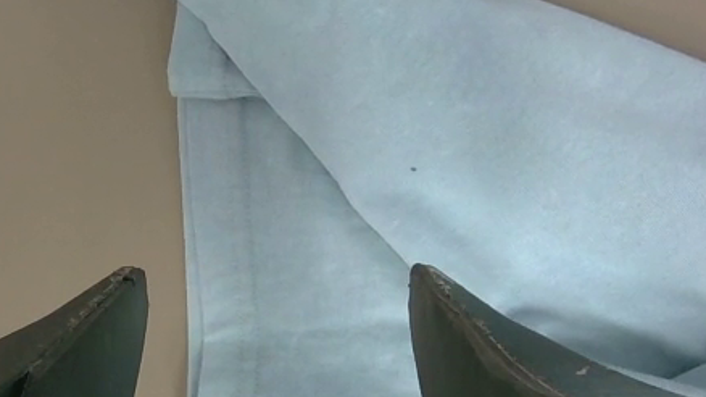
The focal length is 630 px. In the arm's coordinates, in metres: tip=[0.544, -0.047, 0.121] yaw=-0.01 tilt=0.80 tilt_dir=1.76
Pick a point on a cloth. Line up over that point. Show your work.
Cloth: pixel (423, 218)
Where the gripper would land: (326, 230)
Error right in the image ≈ 0.035 m
Error up in the image ≈ 0.005 m
Image right, in the arm's axes = (cos(yaw), sin(yaw)) = (cos(-0.01), sin(-0.01)) = (1.000, -0.010)
Image up, in the arm's axes = (-sin(yaw), cos(yaw)) = (0.010, 1.000)
Move = error right · image right + error up · image up = 0.035 · (1.000, -0.010) + 0.005 · (0.010, 1.000) = (0.035, 0.005) m
New position = tip + move = (0.544, -0.047) + (0.035, 0.005) = (0.579, -0.042) m
Length of the move = √(0.035² + 0.005²) = 0.035 m
Lined up before the move (within 0.02 m)? 0.035 ≥ 0.02, so no
